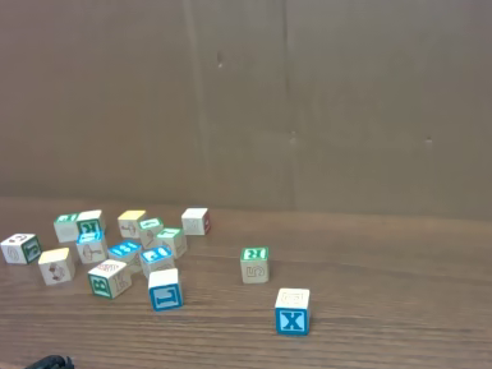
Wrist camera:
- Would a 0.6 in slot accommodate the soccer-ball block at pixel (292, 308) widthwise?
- no
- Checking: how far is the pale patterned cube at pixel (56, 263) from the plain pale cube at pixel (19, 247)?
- approx. 3.4 in
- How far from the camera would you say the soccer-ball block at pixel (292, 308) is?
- approx. 14.8 in
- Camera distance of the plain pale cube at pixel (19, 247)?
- approx. 20.6 in
